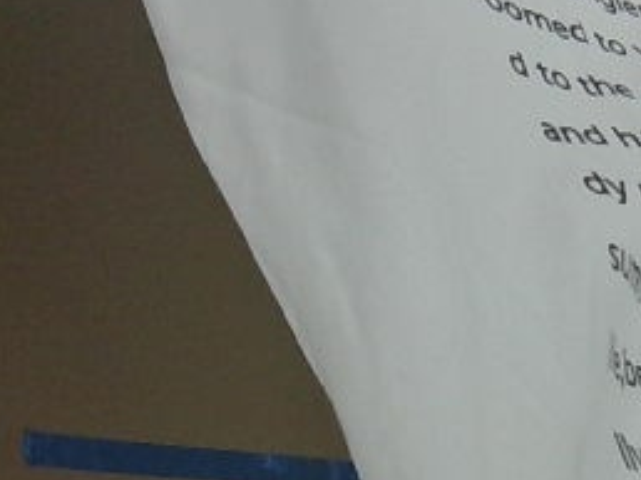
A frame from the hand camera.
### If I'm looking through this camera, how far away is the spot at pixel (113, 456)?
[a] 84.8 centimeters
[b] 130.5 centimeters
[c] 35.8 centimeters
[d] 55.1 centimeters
[c]

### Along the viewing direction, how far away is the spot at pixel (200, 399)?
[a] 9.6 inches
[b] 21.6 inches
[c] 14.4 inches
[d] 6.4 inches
[c]

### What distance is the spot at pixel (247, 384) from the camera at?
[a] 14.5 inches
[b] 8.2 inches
[a]

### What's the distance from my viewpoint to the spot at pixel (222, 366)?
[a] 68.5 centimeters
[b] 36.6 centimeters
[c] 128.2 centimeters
[b]

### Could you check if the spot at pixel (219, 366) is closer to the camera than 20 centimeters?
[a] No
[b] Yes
[a]

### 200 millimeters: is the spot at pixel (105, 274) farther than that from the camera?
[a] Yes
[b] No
[a]

